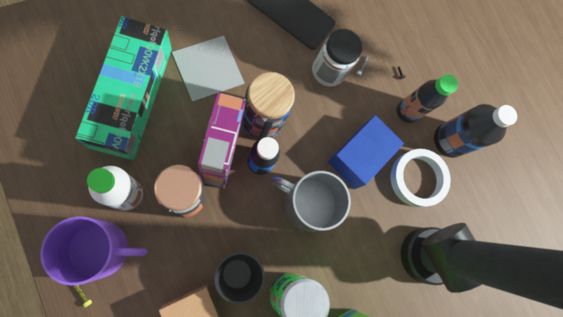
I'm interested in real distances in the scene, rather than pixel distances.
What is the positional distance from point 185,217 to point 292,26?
0.39 meters

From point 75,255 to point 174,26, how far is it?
1.342 ft

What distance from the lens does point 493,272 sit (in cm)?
45.8

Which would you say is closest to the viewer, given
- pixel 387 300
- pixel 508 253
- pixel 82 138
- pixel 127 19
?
pixel 508 253

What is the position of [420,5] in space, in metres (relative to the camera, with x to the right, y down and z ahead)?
(0.275, -0.303, 0.798)

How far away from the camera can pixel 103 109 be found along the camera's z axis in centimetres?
59.1

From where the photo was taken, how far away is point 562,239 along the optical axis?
742mm

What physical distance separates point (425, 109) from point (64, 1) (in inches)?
25.01

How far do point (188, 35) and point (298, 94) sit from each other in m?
0.22

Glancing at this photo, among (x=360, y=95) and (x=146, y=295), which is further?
(x=360, y=95)

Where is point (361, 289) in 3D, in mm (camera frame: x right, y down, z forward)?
(132, 215, 665)

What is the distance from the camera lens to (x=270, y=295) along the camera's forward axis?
2.042 feet

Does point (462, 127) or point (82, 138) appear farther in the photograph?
point (462, 127)

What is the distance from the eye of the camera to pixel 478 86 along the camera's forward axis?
0.78m

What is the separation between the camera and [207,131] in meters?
0.51

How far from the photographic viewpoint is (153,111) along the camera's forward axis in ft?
2.20

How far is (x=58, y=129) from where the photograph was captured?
641 millimetres
